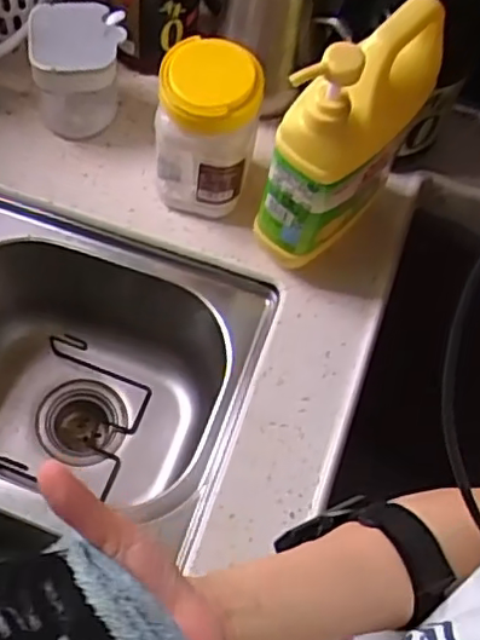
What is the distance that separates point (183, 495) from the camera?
630 millimetres

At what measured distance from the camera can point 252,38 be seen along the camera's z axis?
71.3 cm

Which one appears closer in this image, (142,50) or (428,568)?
(428,568)

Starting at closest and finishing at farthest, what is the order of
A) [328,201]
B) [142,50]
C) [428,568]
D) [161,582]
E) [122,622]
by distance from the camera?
[122,622] < [161,582] < [428,568] < [328,201] < [142,50]

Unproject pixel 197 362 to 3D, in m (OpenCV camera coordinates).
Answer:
(-0.051, 0.051, 0.827)

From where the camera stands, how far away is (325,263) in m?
0.727

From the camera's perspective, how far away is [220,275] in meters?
0.735

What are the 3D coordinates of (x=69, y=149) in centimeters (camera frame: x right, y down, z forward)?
(-18.0, -17.6, 75.6)

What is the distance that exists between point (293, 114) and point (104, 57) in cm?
24.1

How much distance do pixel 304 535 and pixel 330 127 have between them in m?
0.296

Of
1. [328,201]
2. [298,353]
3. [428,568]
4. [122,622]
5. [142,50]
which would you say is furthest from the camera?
[142,50]

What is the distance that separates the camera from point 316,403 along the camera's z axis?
666mm

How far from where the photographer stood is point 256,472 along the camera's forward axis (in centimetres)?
63.1

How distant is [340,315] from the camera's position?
0.715m

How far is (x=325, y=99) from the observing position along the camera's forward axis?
0.543 m

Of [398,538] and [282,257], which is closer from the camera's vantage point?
[398,538]

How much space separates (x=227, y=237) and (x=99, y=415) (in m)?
0.283

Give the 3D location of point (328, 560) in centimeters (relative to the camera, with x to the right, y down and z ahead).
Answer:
(5.0, 13.8, 40.1)

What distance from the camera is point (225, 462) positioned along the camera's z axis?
63.6 cm

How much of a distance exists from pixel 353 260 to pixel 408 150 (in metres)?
0.125

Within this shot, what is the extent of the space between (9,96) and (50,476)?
579 millimetres

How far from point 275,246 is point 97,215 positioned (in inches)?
7.39

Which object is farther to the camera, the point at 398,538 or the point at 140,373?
the point at 140,373
